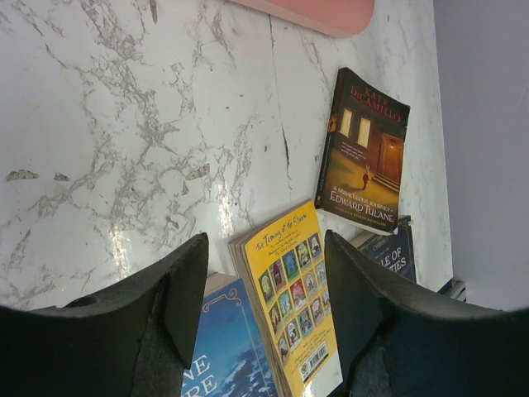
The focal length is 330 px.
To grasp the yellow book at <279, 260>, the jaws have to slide right.
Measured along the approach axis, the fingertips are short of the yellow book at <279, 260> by 9cm.
